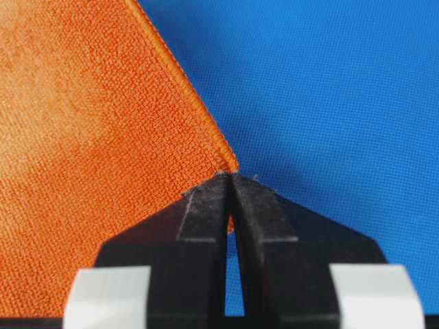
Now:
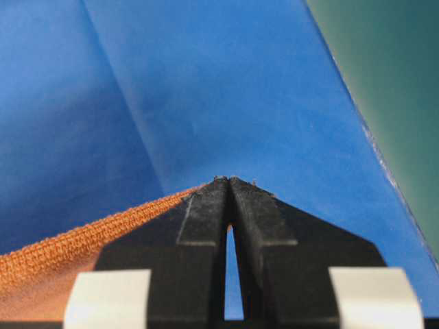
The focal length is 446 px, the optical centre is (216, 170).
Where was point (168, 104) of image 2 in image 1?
out of view
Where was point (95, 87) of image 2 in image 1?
out of view
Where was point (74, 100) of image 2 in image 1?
out of view
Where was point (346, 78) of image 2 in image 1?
out of view
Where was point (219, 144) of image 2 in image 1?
out of view
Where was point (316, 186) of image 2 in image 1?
out of view
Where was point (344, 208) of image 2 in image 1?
out of view
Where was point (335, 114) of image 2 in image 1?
out of view
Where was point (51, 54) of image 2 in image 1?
out of view
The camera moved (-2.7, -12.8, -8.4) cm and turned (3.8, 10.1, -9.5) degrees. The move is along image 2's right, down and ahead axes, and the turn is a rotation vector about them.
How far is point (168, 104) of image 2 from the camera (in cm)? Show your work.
In image 1: out of view, so can't triangulate
Estimated depth ≈ 32.8 cm
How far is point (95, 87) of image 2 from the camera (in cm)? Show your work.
In image 1: out of view, so can't triangulate
Estimated depth ≈ 31.9 cm
